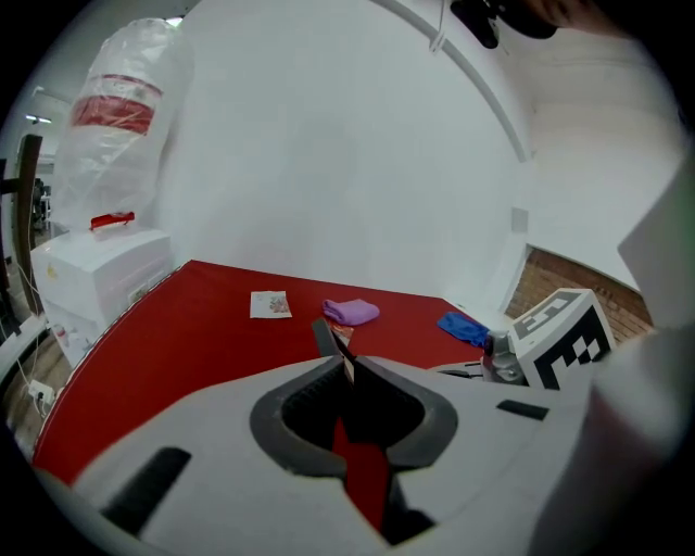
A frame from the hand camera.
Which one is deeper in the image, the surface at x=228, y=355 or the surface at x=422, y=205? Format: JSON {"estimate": "surface at x=422, y=205"}
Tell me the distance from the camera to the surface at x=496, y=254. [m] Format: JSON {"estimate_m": 0.992}
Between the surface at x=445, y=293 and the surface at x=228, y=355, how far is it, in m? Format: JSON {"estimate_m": 1.020}
